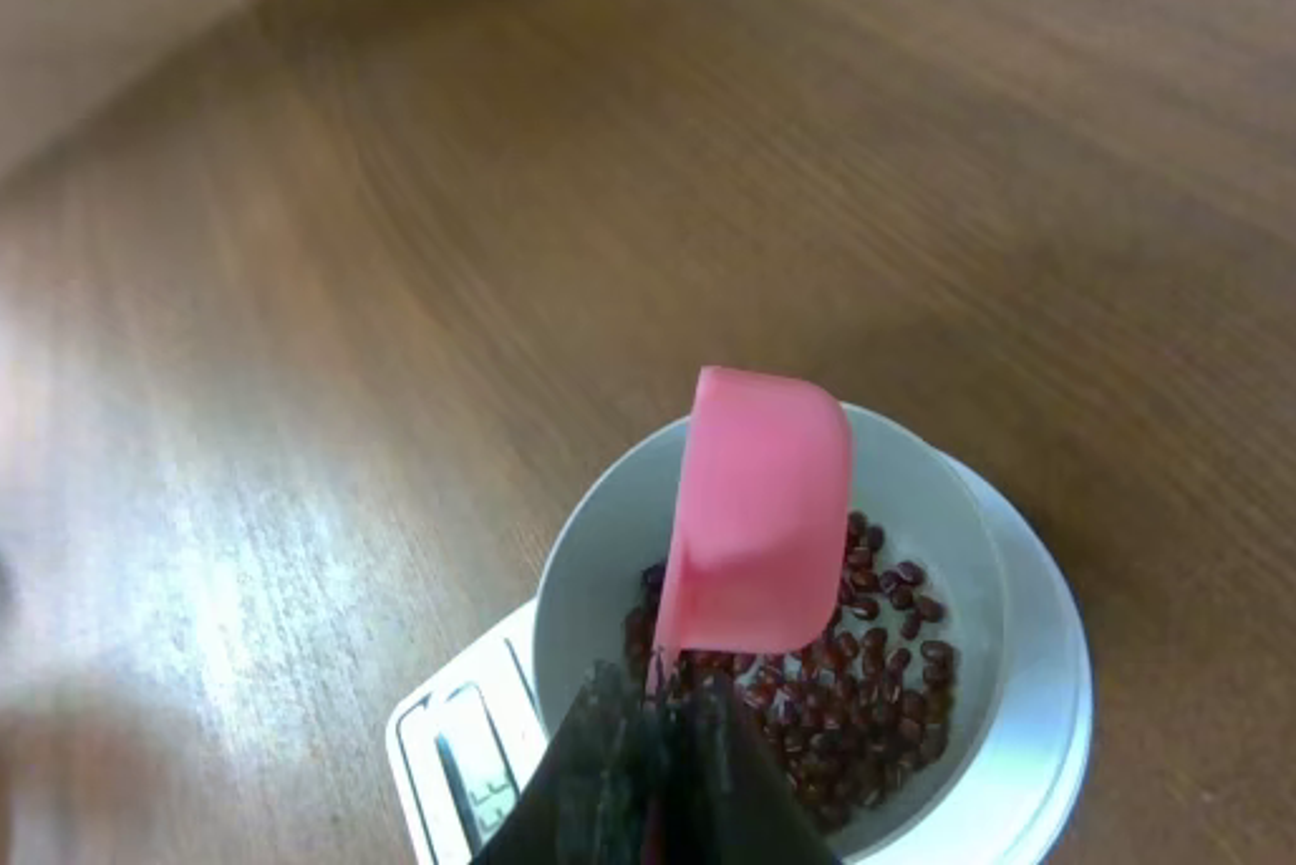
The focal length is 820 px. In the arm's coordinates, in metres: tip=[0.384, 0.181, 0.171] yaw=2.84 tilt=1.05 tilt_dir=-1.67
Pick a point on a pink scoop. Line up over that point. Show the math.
Pink scoop: at (762, 503)
Spot straight below the gripper: (877, 857)
Error right in the picture: about 0.012 m, after correcting for the viewing angle (in raw pixels, the point is left of the landing spot)
Error up in the picture: about 0.026 m
Picture right, in the arm's axes = (cos(yaw), sin(yaw)) = (cos(2.84), sin(2.84)) = (-0.955, 0.297)
Picture up, in the arm's axes = (-sin(yaw), cos(yaw)) = (-0.297, -0.955)
Move = error right * picture right + error up * picture up = 0.012 * (-0.955, 0.297) + 0.026 * (-0.297, -0.955) = (-0.019, -0.021) m
New position = tip + move = (0.384, 0.181) + (-0.019, -0.021) = (0.365, 0.160) m
Length of the move = sqrt((-0.019)^2 + (-0.021)^2) = 0.028 m
Lined up already (within 0.02 m)? 0.028 >= 0.02, so no
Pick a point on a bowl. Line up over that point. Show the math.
Bowl: at (908, 490)
Spot straight below the gripper: (877, 857)
Error right in the picture: about 0.027 m
Error up in the picture: about 0.082 m
Picture right, in the arm's axes = (cos(yaw), sin(yaw)) = (cos(2.84), sin(2.84)) = (-0.955, 0.297)
Picture up, in the arm's axes = (-sin(yaw), cos(yaw)) = (-0.297, -0.955)
Move = error right * picture right + error up * picture up = 0.027 * (-0.955, 0.297) + 0.082 * (-0.297, -0.955) = (-0.050, -0.070) m
New position = tip + move = (0.384, 0.181) + (-0.050, -0.070) = (0.334, 0.111) m
Length of the move = sqrt((-0.050)^2 + (-0.070)^2) = 0.086 m
Lined up already (within 0.02 m)? 0.086 >= 0.02, so no
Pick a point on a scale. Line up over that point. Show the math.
Scale: at (465, 737)
Spot straight below the gripper: (877, 857)
Error right in the picture: about -0.134 m
Error up in the picture: about 0.038 m
Picture right, in the arm's axes = (cos(yaw), sin(yaw)) = (cos(2.84), sin(2.84)) = (-0.955, 0.297)
Picture up, in the arm's axes = (-sin(yaw), cos(yaw)) = (-0.297, -0.955)
Move = error right * picture right + error up * picture up = -0.134 * (-0.955, 0.297) + 0.038 * (-0.297, -0.955) = (0.117, -0.076) m
New position = tip + move = (0.384, 0.181) + (0.117, -0.076) = (0.501, 0.105) m
Length of the move = sqrt(0.117^2 + (-0.076)^2) = 0.140 m
Lined up already (within 0.02 m)? 0.140 >= 0.02, so no
